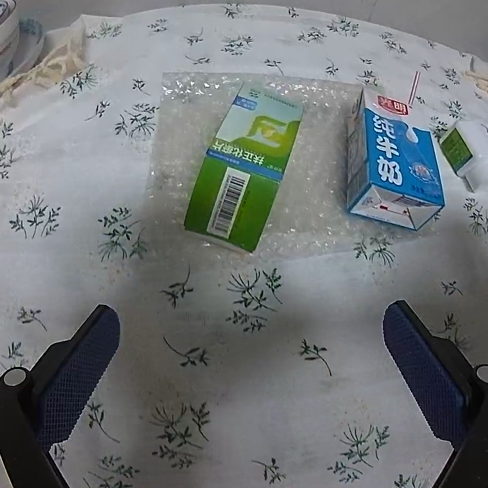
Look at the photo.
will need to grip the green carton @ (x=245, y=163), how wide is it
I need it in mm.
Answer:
46 mm
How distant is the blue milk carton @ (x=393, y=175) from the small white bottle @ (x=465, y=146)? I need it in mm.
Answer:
132 mm
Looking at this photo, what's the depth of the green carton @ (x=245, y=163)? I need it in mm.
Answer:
192 mm
